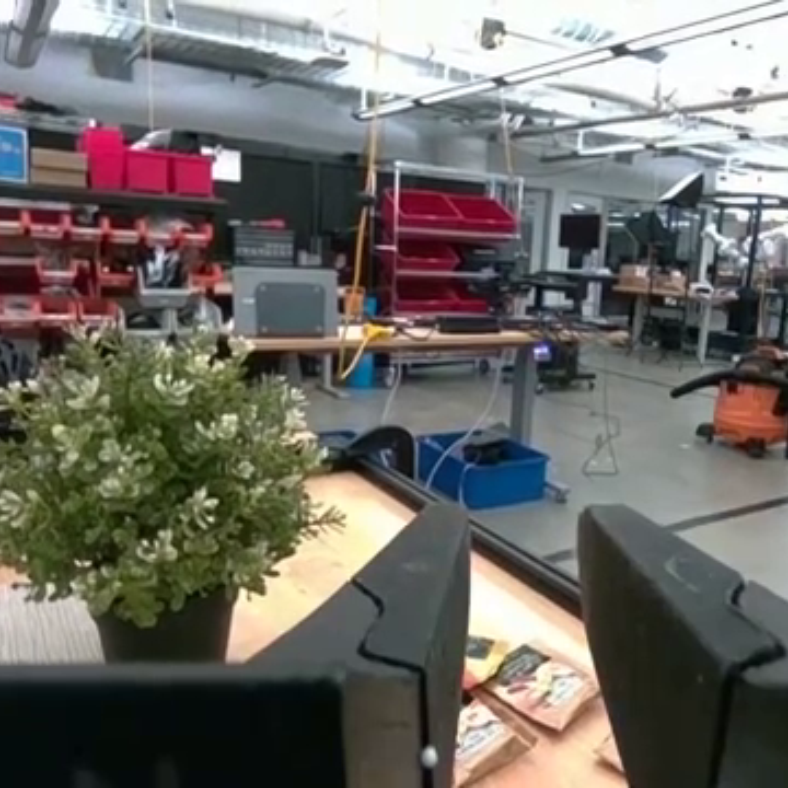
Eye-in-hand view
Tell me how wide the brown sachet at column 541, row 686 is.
2.3 inches
